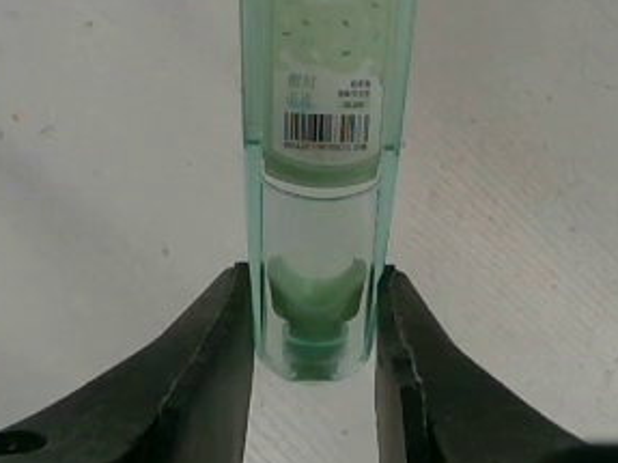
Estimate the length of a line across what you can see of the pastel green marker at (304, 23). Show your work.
Physical size ≈ 2.7 cm
Edges: (242, 23), (412, 23)
Apparent size = 412 - 242 = 170 px
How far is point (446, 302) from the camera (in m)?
0.320
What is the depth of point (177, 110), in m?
0.328
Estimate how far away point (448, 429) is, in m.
0.081
